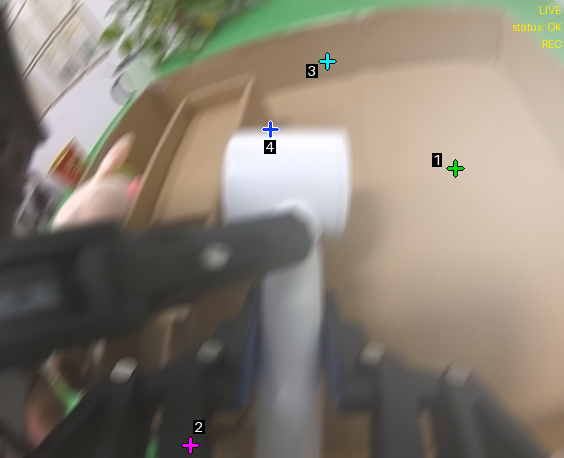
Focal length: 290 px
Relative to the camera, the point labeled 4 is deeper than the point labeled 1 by 0.069 metres.
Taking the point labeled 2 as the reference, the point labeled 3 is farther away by 0.228 metres.
